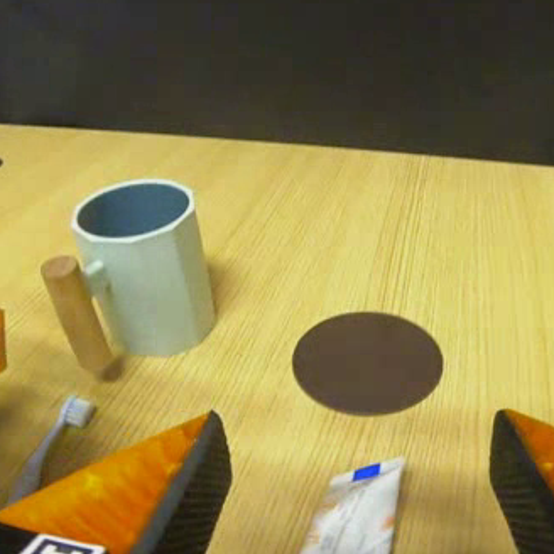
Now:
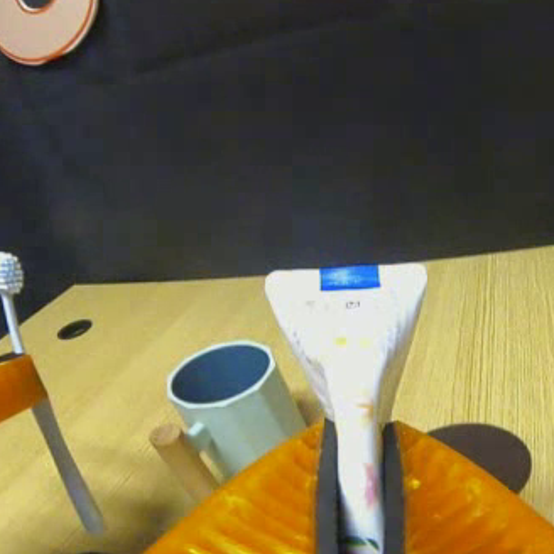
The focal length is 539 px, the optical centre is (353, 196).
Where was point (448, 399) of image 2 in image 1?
[364, 282]
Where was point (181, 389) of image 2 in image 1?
[87, 220]
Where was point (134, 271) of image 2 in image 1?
[57, 115]
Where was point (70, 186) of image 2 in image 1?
[12, 26]
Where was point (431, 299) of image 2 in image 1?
[361, 178]
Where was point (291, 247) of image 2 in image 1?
[227, 114]
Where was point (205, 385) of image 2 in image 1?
[114, 219]
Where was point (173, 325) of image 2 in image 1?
[87, 171]
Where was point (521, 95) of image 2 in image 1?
[496, 6]
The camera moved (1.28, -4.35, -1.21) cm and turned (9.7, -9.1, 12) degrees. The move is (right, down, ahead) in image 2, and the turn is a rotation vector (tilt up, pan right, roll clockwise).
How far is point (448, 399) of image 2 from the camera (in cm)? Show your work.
Same point in image 1: (364, 282)
Lens distortion: too large to triangulate
Depth by eye ≈ 35.1 cm
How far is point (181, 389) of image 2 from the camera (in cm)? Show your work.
Same point in image 1: (87, 220)
Lens distortion: too large to triangulate
Depth by eye ≈ 30.5 cm
